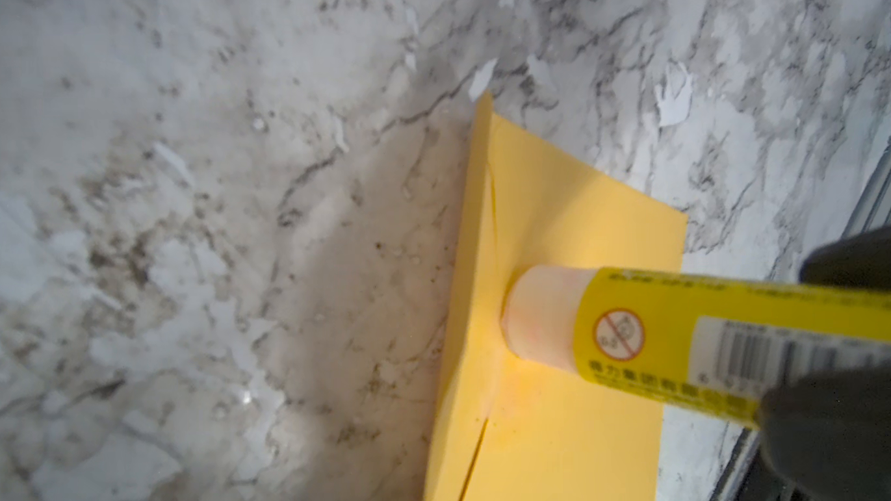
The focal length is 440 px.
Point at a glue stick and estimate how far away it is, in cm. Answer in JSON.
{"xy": [684, 340], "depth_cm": 7.2}
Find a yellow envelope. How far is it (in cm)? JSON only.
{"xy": [541, 467], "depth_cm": 11.3}
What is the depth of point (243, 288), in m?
0.073
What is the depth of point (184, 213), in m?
0.067
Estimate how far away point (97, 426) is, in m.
0.064
